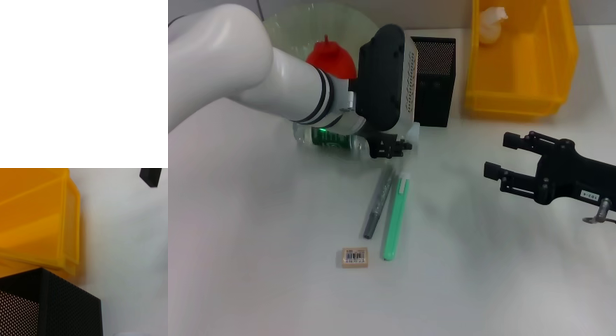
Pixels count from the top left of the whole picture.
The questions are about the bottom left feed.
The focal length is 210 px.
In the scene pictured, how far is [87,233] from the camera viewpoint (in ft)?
0.969

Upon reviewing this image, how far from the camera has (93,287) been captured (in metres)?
0.257

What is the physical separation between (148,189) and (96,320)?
175 millimetres

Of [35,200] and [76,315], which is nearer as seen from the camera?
[76,315]

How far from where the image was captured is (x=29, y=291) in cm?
20.3

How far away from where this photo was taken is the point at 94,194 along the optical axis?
0.319 m

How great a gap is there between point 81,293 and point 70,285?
0.020 meters

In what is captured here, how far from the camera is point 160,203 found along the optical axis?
0.851 ft

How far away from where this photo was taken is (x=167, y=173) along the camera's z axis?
27.1 centimetres

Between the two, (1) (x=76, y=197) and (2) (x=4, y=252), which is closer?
(2) (x=4, y=252)

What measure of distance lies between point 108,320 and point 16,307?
3.83 inches

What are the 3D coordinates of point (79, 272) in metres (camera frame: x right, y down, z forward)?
(-0.006, 0.027, 0.277)

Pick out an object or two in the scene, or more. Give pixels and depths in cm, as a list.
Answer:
- trash can [23, 231]: 35.5 cm
- pen holder [41, 308]: 14.9 cm

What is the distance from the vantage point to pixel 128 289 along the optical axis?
0.775 ft

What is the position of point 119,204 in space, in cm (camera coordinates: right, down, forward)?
(4.7, -6.5, 29.0)

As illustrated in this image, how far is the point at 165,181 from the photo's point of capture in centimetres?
26.9

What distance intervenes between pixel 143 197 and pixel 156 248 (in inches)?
2.94

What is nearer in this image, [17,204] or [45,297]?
[45,297]
